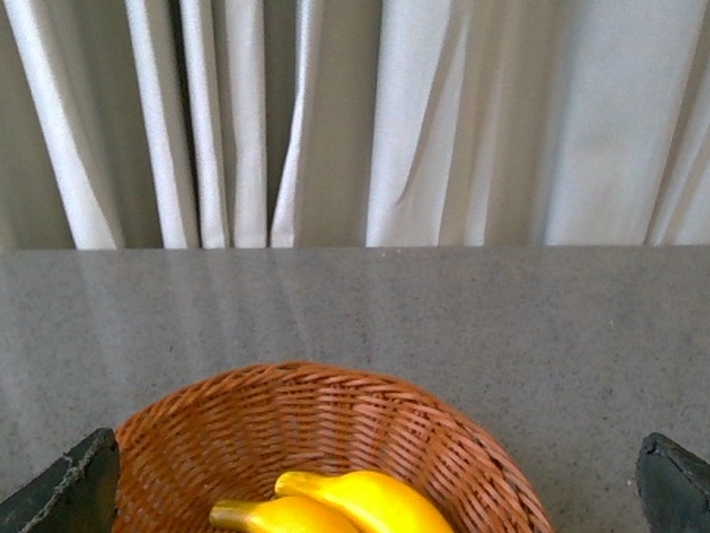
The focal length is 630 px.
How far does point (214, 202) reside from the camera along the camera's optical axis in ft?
1.994

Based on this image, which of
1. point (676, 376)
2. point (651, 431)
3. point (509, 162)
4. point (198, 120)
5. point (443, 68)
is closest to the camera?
point (651, 431)

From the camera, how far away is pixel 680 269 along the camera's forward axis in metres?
0.603

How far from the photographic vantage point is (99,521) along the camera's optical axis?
0.283 ft

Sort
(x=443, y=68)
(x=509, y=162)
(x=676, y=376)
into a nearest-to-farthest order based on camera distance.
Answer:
1. (x=676, y=376)
2. (x=443, y=68)
3. (x=509, y=162)

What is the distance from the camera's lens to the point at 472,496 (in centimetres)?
31.1

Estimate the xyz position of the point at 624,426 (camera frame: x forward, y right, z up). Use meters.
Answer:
(0.419, 0.180, -0.108)

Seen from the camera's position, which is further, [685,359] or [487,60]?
[487,60]

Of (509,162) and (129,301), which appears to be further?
(509,162)

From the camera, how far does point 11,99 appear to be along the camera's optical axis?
23.11 inches

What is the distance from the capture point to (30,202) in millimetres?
640

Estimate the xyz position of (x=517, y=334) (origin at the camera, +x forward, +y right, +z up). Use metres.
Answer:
(0.510, 0.131, -0.055)

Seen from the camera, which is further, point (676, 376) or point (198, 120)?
point (198, 120)

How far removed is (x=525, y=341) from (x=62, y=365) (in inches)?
14.25

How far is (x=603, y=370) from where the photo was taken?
47.1cm

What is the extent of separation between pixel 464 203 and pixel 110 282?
342 millimetres

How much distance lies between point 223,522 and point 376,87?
0.397 metres

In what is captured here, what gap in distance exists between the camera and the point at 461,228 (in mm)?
631

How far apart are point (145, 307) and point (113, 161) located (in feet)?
0.548

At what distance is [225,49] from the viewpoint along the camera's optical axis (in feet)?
1.754

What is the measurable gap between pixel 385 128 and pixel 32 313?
0.348 metres

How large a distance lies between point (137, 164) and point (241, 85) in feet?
0.479

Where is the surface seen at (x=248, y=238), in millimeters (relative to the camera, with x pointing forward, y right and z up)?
(632, -107, 28)
